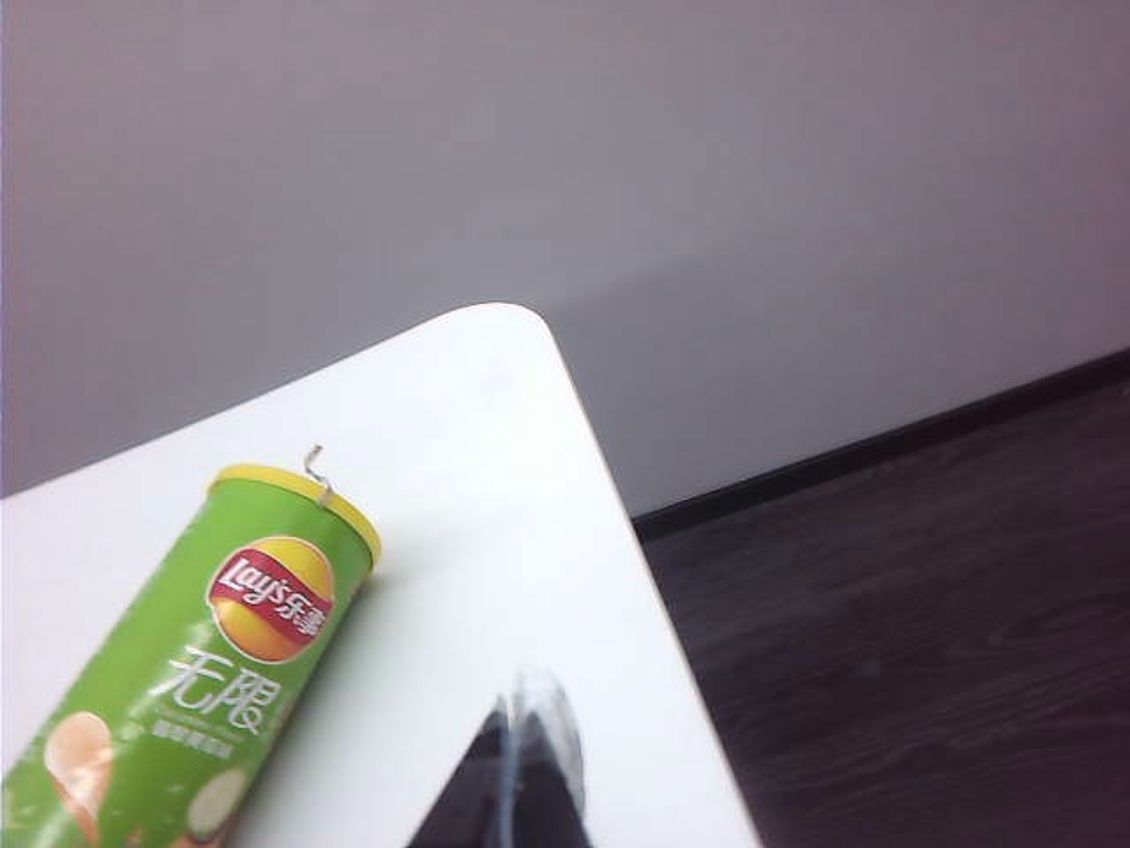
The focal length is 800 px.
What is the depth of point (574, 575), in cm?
32.6
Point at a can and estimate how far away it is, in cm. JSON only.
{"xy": [150, 751], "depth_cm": 24.3}
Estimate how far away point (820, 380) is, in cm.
107.5
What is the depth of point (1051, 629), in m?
0.987
